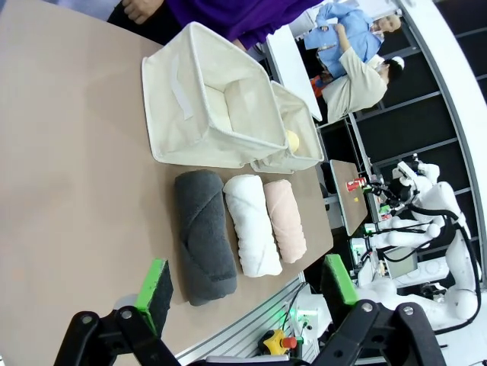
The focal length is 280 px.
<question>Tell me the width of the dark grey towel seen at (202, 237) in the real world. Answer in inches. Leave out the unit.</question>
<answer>3.1</answer>
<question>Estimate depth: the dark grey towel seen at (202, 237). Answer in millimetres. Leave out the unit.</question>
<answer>416</answer>
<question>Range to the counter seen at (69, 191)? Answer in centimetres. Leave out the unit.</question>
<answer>30.8</answer>
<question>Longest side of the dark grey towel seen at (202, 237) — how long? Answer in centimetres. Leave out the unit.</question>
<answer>20.6</answer>
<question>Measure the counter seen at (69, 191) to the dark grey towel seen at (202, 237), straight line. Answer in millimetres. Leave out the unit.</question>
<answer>206</answer>
